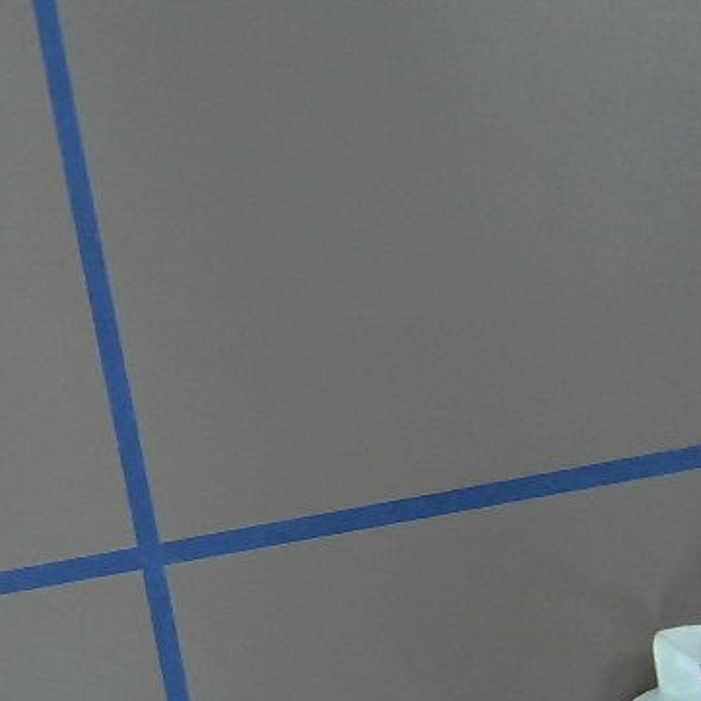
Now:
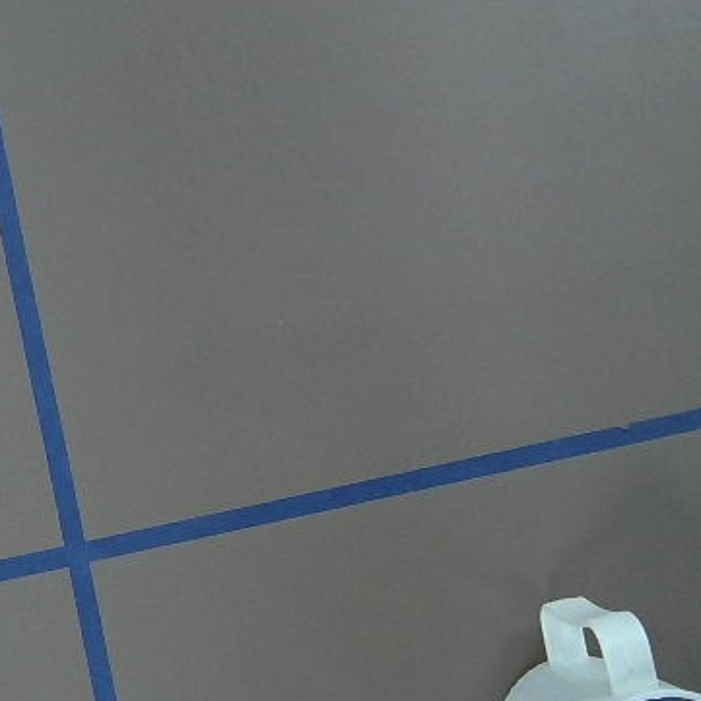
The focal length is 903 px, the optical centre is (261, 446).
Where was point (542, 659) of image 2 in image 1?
[651, 685]
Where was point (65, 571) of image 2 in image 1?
[137, 574]
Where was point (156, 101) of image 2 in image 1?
[246, 59]
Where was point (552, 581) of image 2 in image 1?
[664, 602]
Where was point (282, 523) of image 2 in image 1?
[372, 530]
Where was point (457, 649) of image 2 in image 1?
[557, 671]
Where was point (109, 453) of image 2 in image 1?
[187, 449]
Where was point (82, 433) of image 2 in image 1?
[158, 427]
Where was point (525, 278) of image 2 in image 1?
[650, 267]
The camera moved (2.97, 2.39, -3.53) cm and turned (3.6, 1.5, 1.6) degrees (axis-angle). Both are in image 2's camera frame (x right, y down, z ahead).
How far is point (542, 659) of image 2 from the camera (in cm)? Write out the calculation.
Match in image 1: (651, 685)
Lens distortion: small
With the camera's turn undone = (651, 685) rotated by (-3.6, -1.5, -1.6) degrees = (637, 733)
Disparity in x = 637 - 542 = 95 px
Pixels from centre = 637 - 261 = 376 px
Depth = (focal length * move right - pixels from centre * move ahead) / disparity = (903 * 2.97 - 376 * (-3.53)) / 95 = (2681.91 - (-1327.28)) / 95 = 4009.19 / 95 = 42.2 cm
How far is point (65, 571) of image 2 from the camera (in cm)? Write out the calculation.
Match in image 1: (137, 574)
Lens distortion: small
With the camera's turn undone = (137, 574) rotated by (-3.6, -1.5, -1.6) degrees = (116, 637)
Disparity in y = 637 - 571 = 66 px
Pixels from centre = 637 - 446 = 191 px
Depth = (focal length * move down - pixels from centre * move ahead) / disparity = (903 * 2.39 - 191 * (-3.53)) / 66 = (2158.17 - (-674.23)) / 66 = 2832.4 / 66 = 42.9 cm
